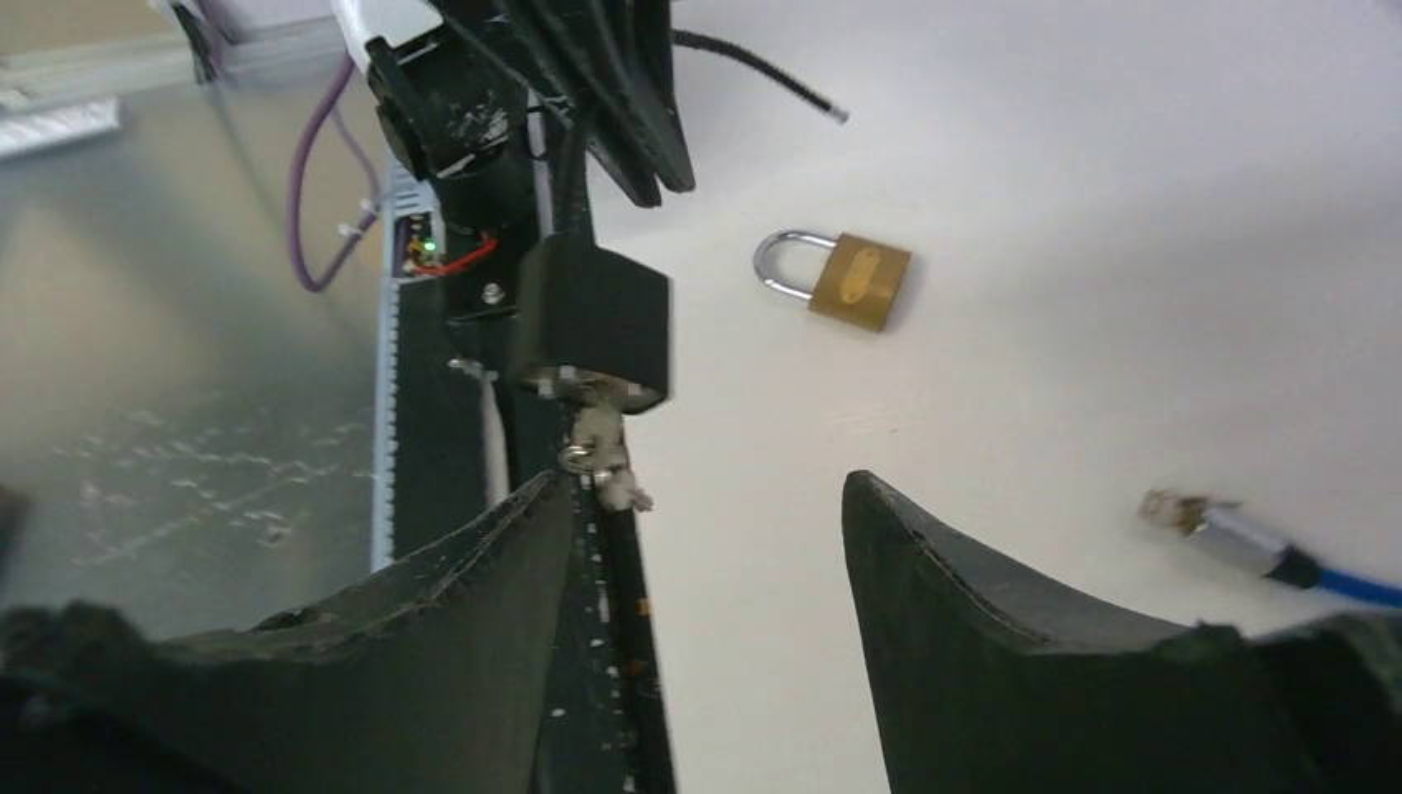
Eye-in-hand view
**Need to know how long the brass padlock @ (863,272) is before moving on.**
about 10.2 cm

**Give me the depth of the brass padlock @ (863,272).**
about 47.1 cm

